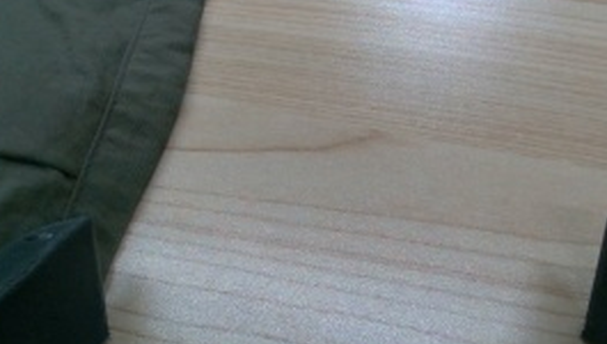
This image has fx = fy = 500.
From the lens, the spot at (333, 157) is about 11.5 cm away.
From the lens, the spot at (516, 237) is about 10.4 cm away.
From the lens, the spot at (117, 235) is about 10.5 cm away.
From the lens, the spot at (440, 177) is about 11.1 cm away.
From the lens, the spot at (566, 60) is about 12.8 cm away.
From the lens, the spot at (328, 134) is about 11.8 cm away.
